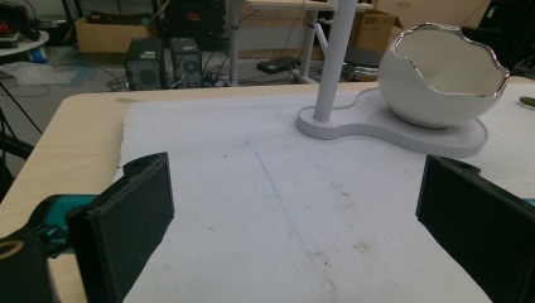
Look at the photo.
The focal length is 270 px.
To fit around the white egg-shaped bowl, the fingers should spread 12.3 cm.
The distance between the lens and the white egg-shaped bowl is 36.9 cm.
